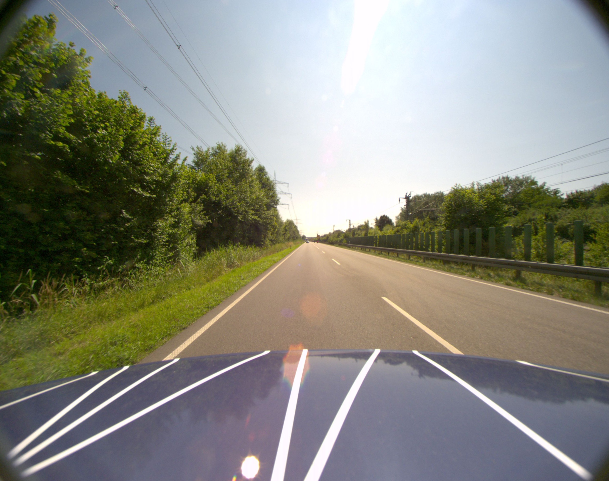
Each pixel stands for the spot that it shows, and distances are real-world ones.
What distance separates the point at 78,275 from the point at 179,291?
258 cm

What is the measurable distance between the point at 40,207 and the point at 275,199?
23.2 metres

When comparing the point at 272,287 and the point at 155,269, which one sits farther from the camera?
the point at 155,269

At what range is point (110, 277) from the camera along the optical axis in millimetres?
7207

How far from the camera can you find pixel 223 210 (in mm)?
15722

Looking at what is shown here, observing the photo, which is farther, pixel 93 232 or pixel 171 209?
pixel 171 209

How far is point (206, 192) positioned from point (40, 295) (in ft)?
37.1

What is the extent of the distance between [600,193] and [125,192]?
5296 cm

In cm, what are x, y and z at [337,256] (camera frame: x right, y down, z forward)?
(305, 133, 2048)

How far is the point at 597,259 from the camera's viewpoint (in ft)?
24.8

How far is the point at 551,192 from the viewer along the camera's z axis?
4388cm

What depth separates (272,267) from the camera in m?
13.6

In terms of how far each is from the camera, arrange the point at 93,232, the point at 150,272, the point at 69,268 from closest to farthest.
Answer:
the point at 69,268
the point at 93,232
the point at 150,272

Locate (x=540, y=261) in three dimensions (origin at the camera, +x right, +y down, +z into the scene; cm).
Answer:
(1129, 92, 1029)

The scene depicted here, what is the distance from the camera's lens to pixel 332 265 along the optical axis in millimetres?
13870

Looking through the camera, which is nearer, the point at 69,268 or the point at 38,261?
the point at 38,261

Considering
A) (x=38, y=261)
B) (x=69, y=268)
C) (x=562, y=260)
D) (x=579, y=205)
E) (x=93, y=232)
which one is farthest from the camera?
(x=579, y=205)

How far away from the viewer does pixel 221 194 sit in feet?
54.3

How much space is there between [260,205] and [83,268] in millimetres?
16224

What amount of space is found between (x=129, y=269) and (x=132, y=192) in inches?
108

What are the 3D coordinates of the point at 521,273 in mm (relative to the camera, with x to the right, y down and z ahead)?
(6953, 967, 6887)

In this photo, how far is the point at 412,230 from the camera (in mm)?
21251

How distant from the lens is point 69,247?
5605 mm
